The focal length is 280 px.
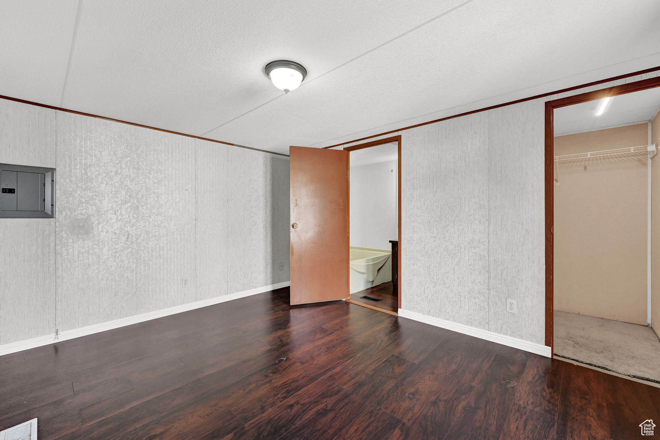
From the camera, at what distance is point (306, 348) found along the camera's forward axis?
2512 mm

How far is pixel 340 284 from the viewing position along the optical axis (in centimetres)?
396

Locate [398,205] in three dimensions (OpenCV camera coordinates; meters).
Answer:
(0.82, -0.18, 3.35)

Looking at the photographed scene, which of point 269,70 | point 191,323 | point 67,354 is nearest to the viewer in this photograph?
point 269,70

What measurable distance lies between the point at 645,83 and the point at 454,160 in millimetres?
1372

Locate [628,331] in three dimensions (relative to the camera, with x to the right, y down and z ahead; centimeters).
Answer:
(301, 112, 284)

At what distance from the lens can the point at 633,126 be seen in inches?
118

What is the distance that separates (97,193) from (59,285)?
3.08ft

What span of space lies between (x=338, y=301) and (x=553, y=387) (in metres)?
2.48

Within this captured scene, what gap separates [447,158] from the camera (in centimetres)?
296

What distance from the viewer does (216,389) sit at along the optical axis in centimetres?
191

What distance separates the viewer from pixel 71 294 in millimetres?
2736

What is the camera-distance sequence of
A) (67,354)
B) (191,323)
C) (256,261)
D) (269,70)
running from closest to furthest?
(269,70) → (67,354) → (191,323) → (256,261)

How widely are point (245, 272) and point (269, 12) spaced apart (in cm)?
344

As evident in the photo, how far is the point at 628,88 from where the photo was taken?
2084 millimetres

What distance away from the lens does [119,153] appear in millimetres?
3039

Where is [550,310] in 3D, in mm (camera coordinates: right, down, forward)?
(1851, 760, 2363)

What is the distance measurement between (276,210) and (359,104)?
8.02ft

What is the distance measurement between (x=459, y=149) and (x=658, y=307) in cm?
231

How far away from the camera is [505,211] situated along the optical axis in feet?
8.47

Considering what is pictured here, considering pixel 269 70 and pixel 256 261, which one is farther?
pixel 256 261

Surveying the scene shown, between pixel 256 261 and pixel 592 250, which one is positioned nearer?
pixel 592 250

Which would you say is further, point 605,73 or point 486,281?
point 486,281
